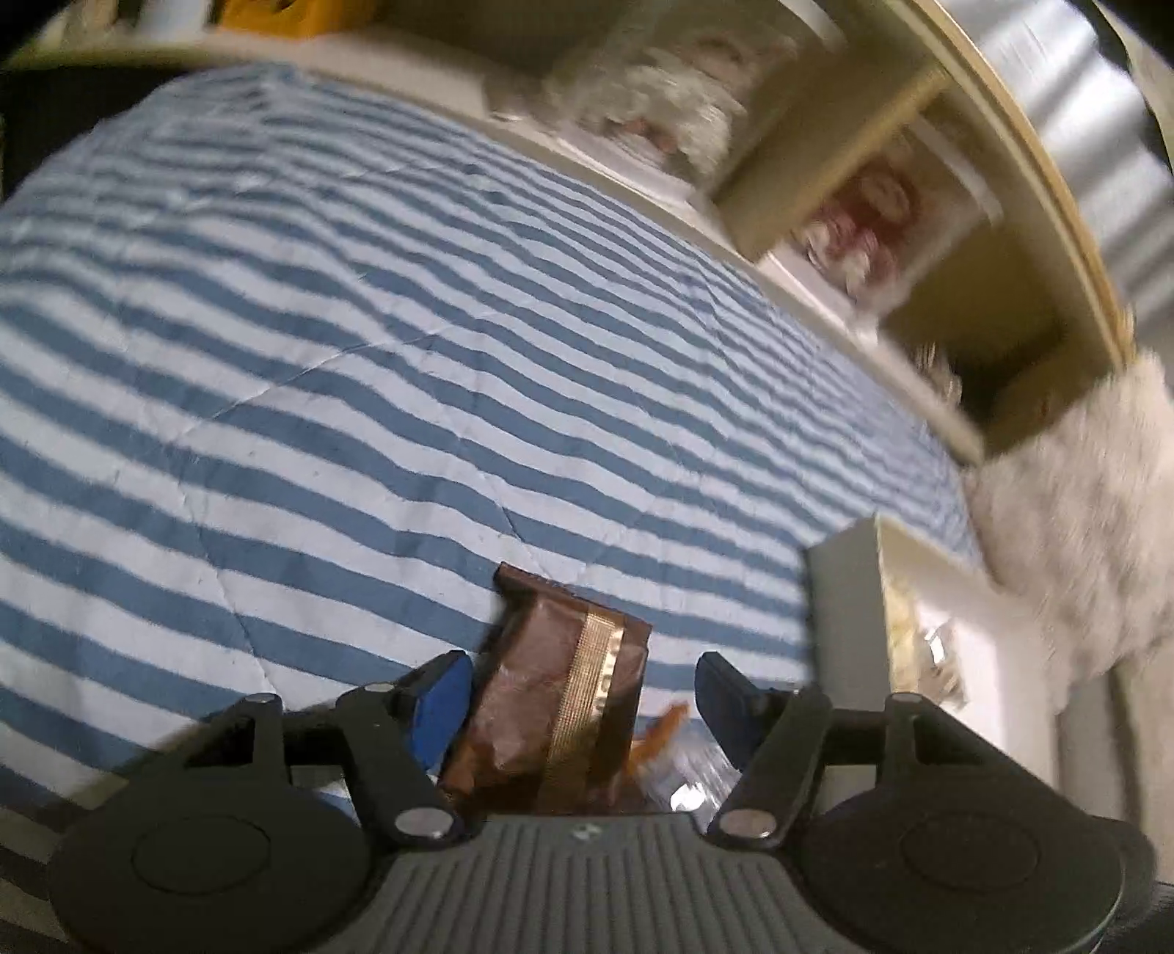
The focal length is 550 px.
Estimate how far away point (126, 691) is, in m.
0.100
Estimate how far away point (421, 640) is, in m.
0.157
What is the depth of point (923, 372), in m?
0.584
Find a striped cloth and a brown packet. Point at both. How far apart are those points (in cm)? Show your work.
Striped cloth: pixel (323, 356), depth ≈ 16.9 cm
Brown packet: pixel (544, 743), depth ≈ 13.2 cm
Difference across the image ≈ 14.1 cm
Depth difference = 16.9 - 13.2 = 3.7 cm
Distance = √(difference across the image² + depth difference²) = √(14.1² + 3.7²) = 14.6 cm
